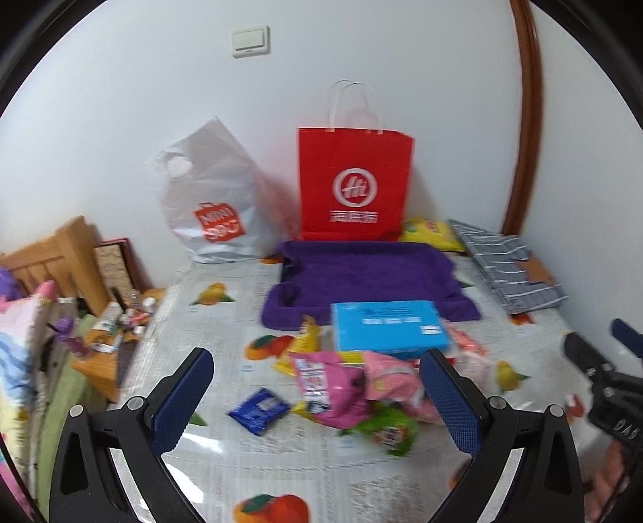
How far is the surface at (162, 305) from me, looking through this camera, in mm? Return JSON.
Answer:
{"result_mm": 419}
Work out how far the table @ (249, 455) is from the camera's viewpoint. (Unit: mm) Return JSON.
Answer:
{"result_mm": 224}
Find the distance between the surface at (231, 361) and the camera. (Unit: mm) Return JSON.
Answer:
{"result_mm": 333}
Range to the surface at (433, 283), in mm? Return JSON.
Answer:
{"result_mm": 459}
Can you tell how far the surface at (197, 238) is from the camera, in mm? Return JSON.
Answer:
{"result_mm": 479}
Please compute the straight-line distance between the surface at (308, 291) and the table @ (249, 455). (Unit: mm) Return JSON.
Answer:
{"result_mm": 296}
